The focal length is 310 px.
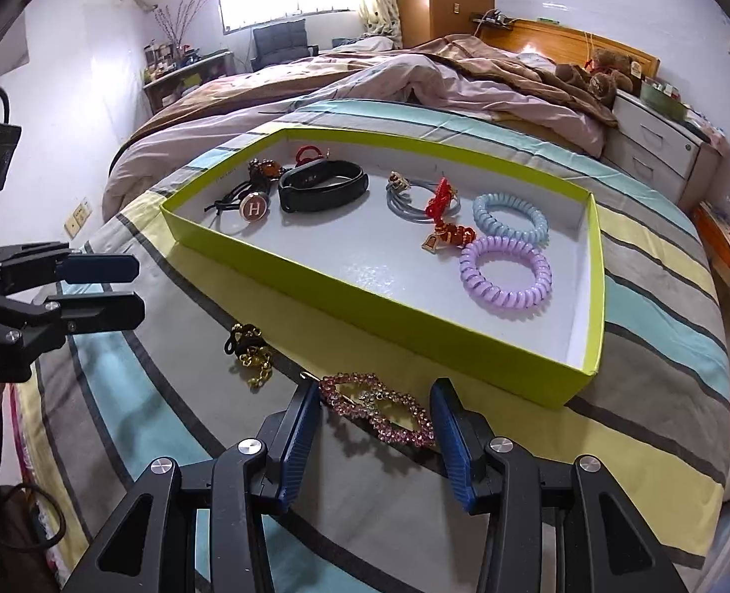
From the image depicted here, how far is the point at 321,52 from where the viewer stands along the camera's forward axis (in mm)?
1964

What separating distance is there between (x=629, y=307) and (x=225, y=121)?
79.4 cm

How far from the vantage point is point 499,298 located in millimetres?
141

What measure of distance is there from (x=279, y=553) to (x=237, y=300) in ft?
0.428

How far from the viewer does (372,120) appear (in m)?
0.348

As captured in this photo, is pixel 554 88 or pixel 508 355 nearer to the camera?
pixel 508 355

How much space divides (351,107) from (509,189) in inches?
12.24

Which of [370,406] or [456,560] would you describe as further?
[370,406]

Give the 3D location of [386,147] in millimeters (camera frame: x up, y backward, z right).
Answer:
(122, -232, 17)

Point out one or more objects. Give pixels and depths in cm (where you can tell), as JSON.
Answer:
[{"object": "black fitness band", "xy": [323, 185]}, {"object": "grey cord bracelet", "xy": [403, 202]}, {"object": "blue spiral hair tie", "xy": [510, 218]}, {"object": "striped cloth", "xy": [665, 285]}, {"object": "red knotted charm", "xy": [439, 201], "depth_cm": 17.5}, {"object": "purple spiral hair tie", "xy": [506, 274]}]

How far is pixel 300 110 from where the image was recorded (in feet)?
1.384

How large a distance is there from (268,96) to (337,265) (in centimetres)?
82.1

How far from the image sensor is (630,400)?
0.102 metres

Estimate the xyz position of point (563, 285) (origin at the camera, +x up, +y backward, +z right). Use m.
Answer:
(0.008, -0.151, 0.114)

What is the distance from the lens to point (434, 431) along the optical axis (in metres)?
0.106

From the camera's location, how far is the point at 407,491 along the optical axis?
0.316ft

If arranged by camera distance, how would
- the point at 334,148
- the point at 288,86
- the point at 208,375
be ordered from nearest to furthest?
the point at 208,375, the point at 334,148, the point at 288,86

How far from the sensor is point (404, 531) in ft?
0.282
